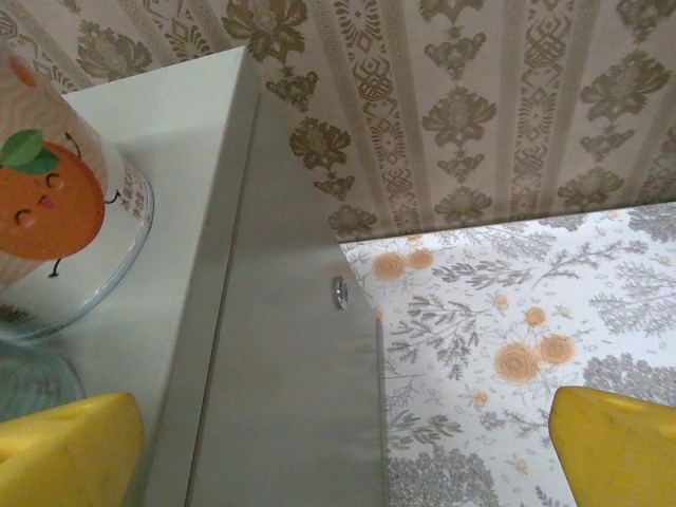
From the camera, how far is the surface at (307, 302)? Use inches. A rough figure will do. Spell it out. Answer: Nine inches
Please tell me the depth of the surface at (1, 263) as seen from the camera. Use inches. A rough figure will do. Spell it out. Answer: Four inches
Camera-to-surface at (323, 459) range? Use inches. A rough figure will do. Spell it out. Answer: Nine inches
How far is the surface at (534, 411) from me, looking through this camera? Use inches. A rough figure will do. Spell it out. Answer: Fifteen inches
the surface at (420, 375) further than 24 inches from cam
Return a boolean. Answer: False
